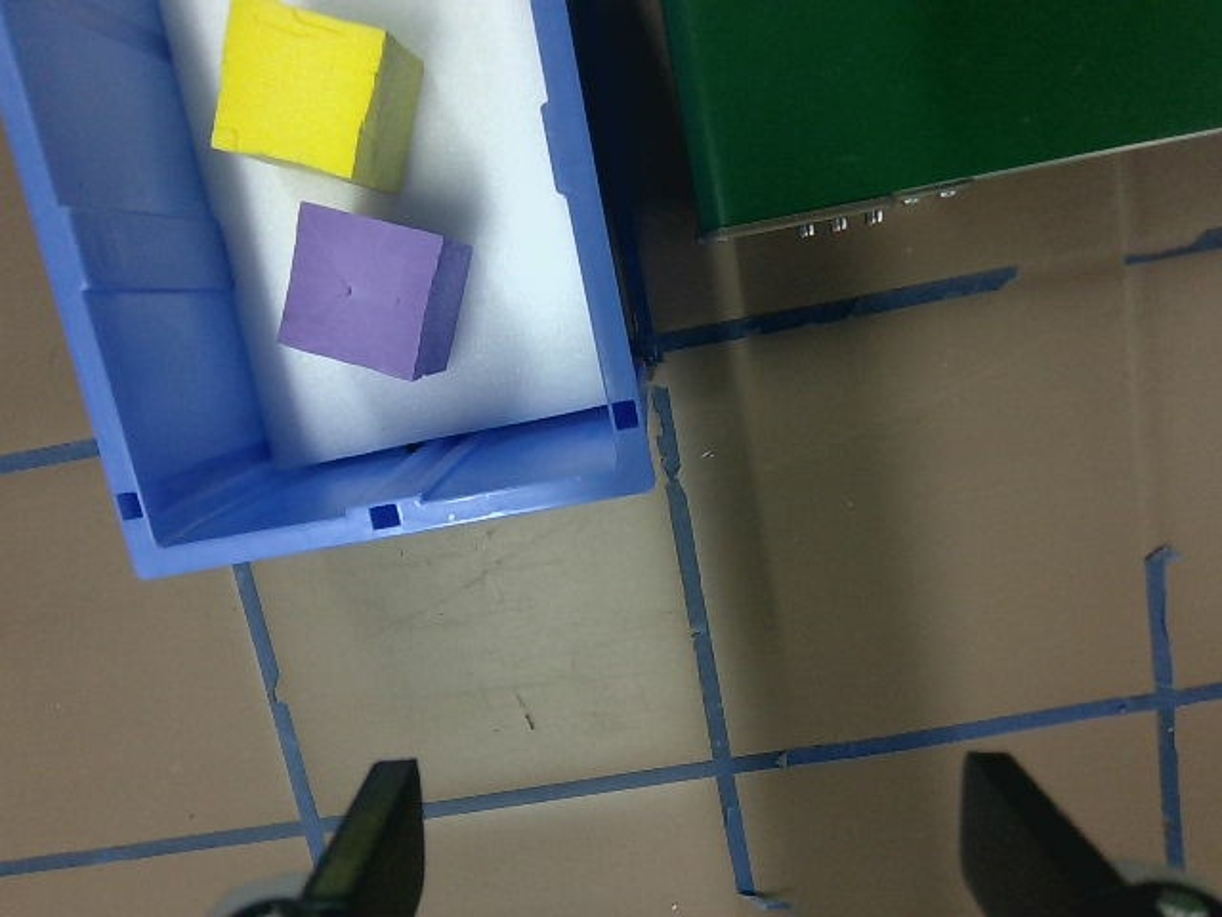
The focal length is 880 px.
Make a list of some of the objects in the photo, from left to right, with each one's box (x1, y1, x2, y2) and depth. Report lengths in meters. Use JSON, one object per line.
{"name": "blue plastic bin", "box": [0, 0, 653, 577], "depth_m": 0.348}
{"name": "yellow cube", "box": [212, 0, 424, 193], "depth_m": 0.343}
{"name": "purple cube", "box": [277, 203, 472, 380], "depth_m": 0.356}
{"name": "green box", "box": [664, 0, 1222, 237], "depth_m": 0.357}

